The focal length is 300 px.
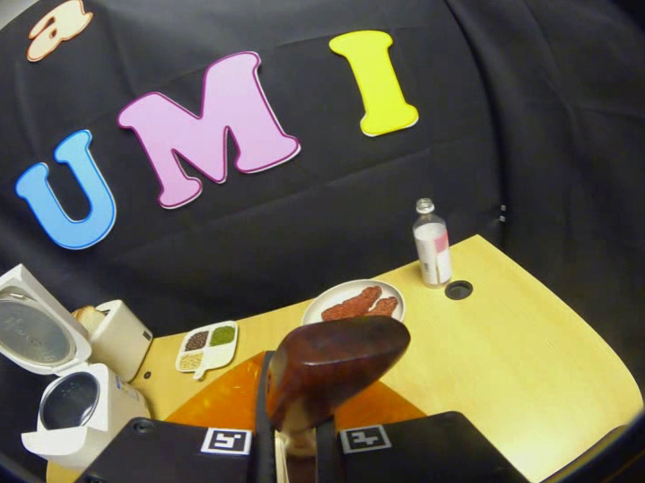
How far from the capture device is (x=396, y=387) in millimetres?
384

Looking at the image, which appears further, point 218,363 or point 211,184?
point 211,184

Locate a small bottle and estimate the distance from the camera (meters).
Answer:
[434,254], 0.514 meters

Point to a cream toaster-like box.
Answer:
(120, 334)

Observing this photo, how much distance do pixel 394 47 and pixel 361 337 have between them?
80.6 cm

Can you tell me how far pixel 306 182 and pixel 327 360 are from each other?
2.132 ft

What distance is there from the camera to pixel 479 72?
2.081ft

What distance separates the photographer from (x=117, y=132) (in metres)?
0.515

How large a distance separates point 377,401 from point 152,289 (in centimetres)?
79.1

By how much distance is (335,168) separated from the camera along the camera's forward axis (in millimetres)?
681

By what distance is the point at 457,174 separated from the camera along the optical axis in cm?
76.6

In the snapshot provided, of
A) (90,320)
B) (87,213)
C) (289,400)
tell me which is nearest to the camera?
(289,400)

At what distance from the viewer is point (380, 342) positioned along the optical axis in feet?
0.214

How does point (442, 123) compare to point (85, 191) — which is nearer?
point (85, 191)

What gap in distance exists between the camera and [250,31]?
493mm

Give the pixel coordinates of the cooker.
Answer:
(79, 408)

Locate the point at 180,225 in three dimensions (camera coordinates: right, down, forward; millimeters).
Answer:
(-348, -42, 653)

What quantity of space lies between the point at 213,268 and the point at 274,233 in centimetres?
19.7

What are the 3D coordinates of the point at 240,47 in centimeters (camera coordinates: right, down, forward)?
(-17.6, -51.1, 50.6)

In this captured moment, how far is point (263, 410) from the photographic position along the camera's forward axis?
8.7cm
